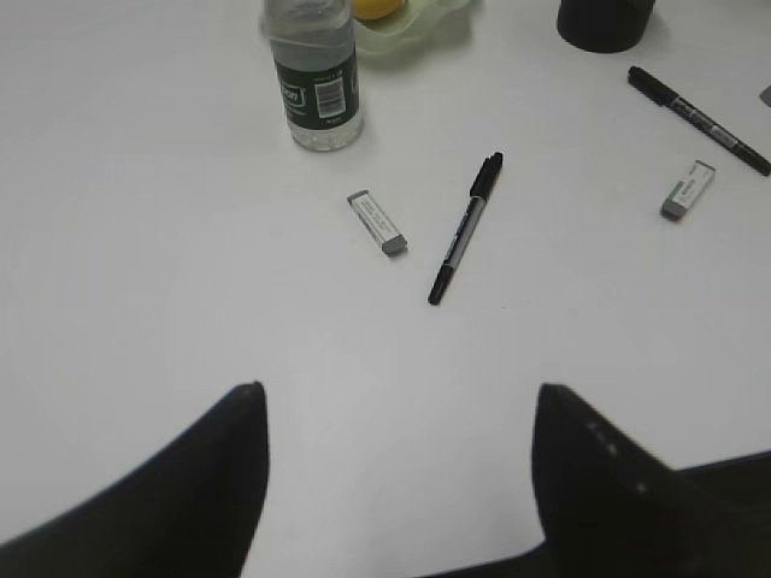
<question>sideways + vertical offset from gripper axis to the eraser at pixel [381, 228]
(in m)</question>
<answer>0.007 meters left and 0.049 meters down</answer>
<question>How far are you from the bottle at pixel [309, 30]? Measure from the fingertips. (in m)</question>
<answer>roughly 0.326 meters</answer>
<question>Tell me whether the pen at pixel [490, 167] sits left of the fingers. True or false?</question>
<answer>false</answer>
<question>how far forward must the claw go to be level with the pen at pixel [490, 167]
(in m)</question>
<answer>roughly 0.338 meters</answer>
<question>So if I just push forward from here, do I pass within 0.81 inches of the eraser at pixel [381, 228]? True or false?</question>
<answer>false</answer>
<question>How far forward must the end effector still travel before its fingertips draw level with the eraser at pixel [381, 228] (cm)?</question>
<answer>roughly 29.2 centimeters</answer>
